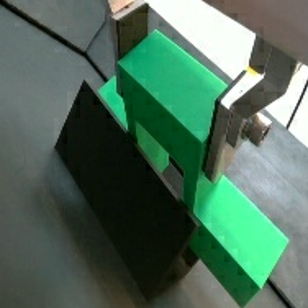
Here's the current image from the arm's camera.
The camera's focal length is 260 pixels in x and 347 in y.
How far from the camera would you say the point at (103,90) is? around 0.219m
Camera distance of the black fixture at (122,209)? around 0.169m
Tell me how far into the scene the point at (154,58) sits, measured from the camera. around 0.148m
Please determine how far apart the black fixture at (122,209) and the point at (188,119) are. around 0.070m
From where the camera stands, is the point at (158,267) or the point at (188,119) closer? the point at (188,119)
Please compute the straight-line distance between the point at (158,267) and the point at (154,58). around 0.092m
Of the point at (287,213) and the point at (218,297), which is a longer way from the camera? the point at (287,213)
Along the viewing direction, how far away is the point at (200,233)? around 0.166m
